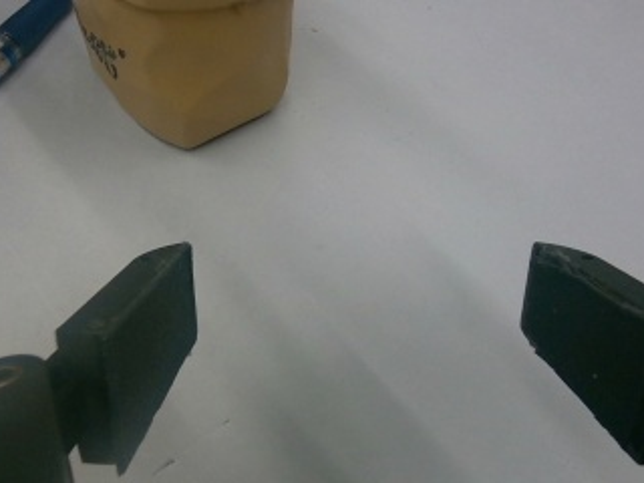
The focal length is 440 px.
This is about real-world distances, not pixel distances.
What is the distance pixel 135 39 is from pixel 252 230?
6.9 cm

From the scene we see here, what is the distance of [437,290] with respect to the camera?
0.153 meters

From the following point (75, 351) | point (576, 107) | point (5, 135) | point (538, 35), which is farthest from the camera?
point (538, 35)

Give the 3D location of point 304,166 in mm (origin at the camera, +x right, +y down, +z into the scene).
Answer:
(-7, -30, 172)

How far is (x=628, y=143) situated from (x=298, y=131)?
6.12 inches

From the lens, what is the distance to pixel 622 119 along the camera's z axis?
0.213 metres

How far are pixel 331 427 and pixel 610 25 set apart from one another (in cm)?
27.6

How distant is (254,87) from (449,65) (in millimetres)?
111

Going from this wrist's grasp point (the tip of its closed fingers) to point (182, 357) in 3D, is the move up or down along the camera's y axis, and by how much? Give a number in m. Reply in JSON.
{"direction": "down", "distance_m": 0.017}

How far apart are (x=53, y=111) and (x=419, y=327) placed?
0.160 m

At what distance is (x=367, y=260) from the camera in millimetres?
155

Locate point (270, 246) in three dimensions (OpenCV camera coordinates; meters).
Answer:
(-0.018, 0.002, 0.153)

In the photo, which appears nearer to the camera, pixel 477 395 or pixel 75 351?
pixel 75 351

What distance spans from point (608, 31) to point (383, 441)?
0.862 ft

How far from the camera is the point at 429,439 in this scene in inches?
5.06

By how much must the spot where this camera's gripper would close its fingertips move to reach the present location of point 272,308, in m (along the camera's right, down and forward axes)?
(-0.024, 0.015, 0.029)

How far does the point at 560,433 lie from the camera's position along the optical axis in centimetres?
13.5

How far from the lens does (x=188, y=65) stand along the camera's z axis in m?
0.133

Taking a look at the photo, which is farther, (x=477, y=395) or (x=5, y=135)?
(x=5, y=135)

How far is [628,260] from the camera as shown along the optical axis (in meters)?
0.171

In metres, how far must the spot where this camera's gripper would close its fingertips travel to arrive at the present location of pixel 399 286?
0.045

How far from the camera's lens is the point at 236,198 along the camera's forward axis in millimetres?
161

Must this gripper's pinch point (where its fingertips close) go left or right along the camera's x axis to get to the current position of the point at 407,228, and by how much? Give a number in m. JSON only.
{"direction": "right", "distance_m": 0.024}

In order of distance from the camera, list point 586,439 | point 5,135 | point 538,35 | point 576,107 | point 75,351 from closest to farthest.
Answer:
point 75,351 → point 586,439 → point 5,135 → point 576,107 → point 538,35

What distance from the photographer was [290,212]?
161 millimetres

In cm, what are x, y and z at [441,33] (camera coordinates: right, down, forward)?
(6.3, -10.9, 22.9)

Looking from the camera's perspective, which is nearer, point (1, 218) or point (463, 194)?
point (1, 218)
